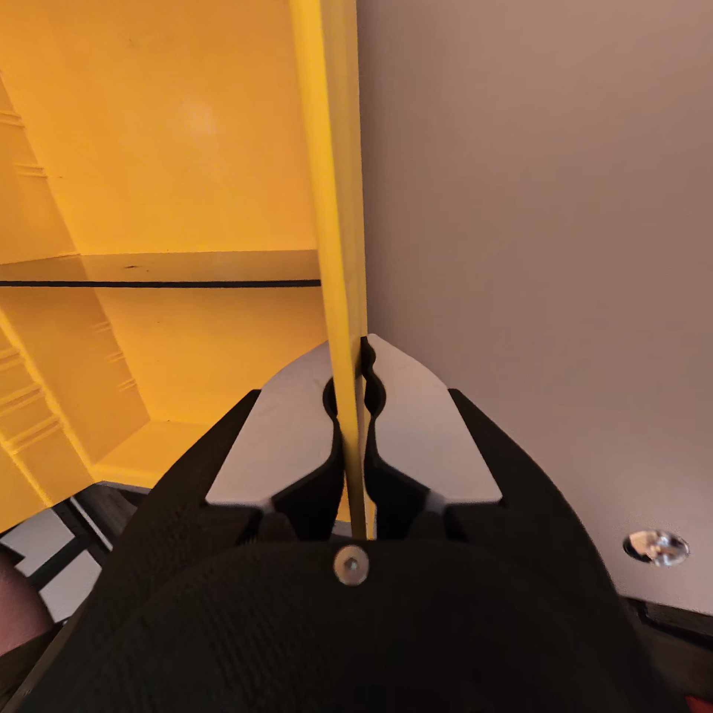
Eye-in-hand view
Looking at this photo, what's the depth of the spot at pixel (x=199, y=176) (millimeters)? Just the number.
153

Checking: how far is the spot at pixel (x=144, y=520) from my camera right now (millimeters)? Just the number.
60

Say how far the spot at pixel (x=144, y=520) is from the spot at pixel (x=488, y=362). Measure in millimeters. Just the number.
181

Say the depth of the spot at pixel (x=488, y=362). Measure in millimeters. Just the number.
187

